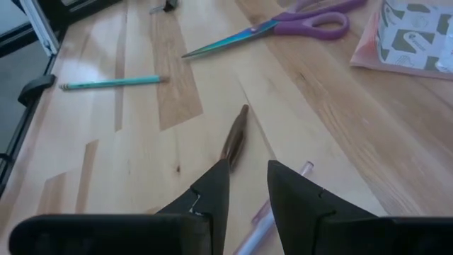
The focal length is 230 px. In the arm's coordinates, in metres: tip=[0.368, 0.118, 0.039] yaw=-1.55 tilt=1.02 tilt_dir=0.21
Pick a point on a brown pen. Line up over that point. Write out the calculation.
Brown pen: at (233, 134)
Spot straight below the gripper: (268, 205)
Offset right in the picture ~ -0.022 m
Offset up in the picture ~ 0.058 m
Picture right, in the arm's axes = (cos(yaw), sin(yaw)) = (cos(-1.55), sin(-1.55)) = (0.021, -1.000)
Picture up, in the arm's axes = (-sin(yaw), cos(yaw)) = (1.000, 0.021)
Move = offset right * picture right + offset up * picture up = -0.022 * (0.021, -1.000) + 0.058 * (1.000, 0.021) = (0.058, 0.023) m
Target = tip + move = (0.368, 0.118) + (0.058, 0.023) = (0.426, 0.141) m
Distance to move = sqrt(0.058**2 + 0.023**2) = 0.062 m
Lined up before the move (within 0.02 m)? 0.062 >= 0.02, so no
